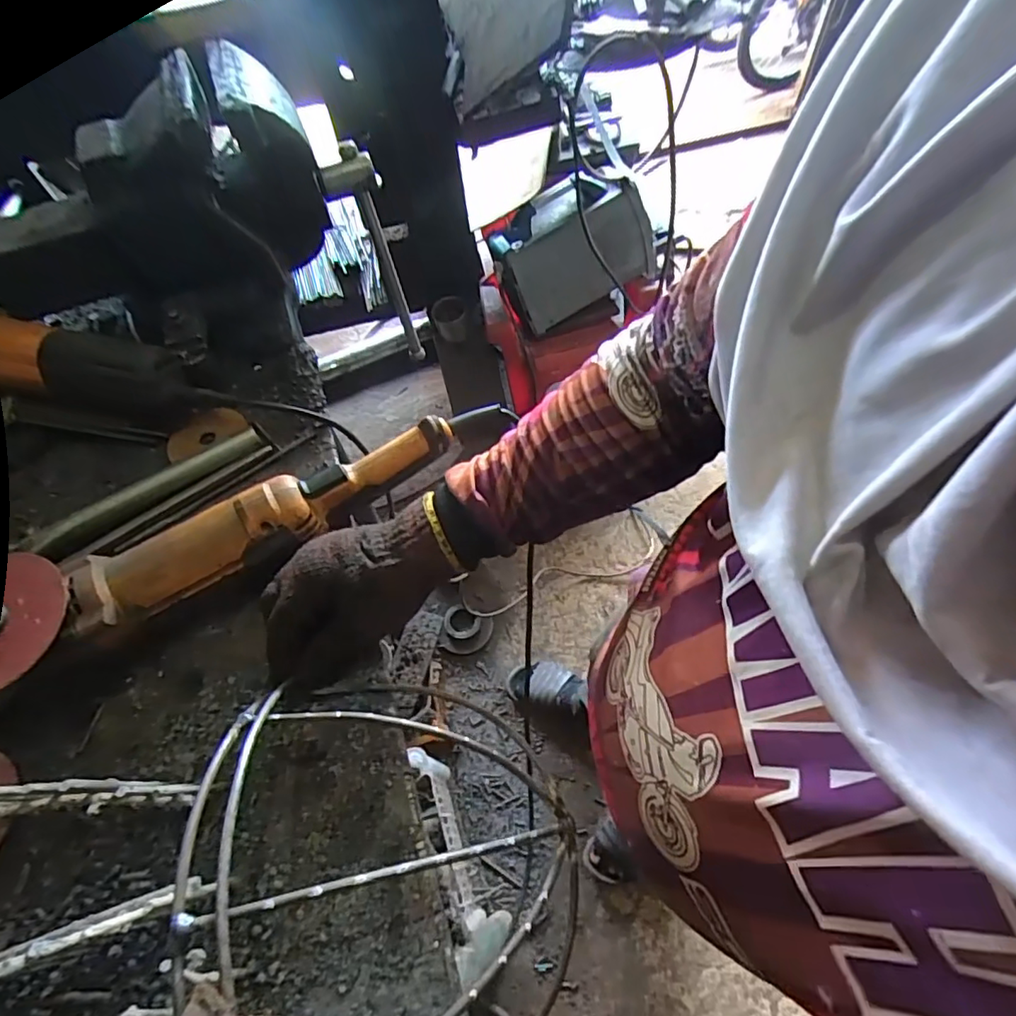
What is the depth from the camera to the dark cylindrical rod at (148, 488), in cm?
50.5
